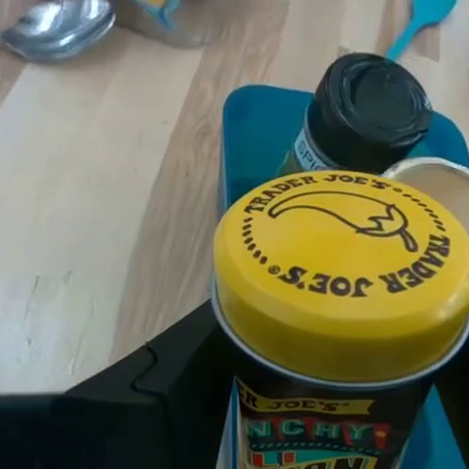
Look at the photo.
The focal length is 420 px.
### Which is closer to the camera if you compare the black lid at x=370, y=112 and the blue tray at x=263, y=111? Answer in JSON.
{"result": "black lid"}

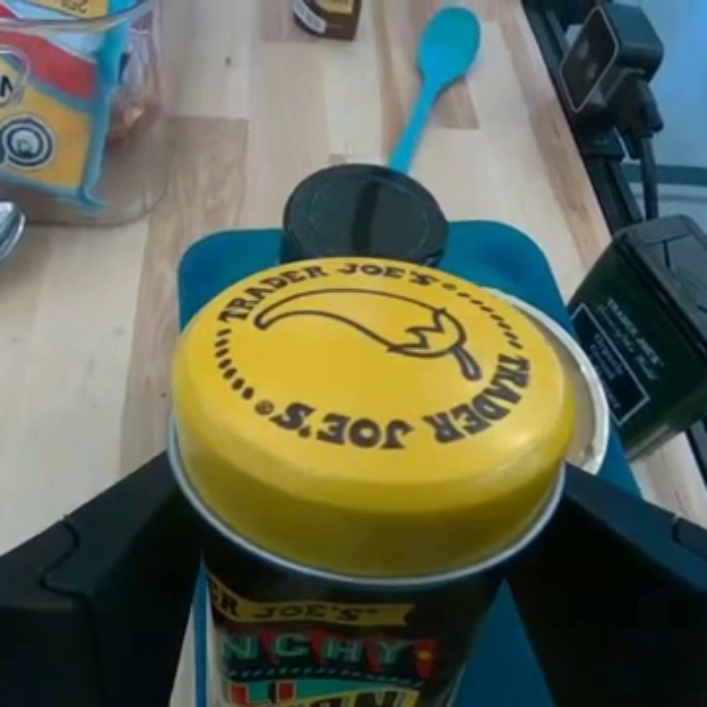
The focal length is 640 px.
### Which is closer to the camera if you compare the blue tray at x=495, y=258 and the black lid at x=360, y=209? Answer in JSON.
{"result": "black lid"}

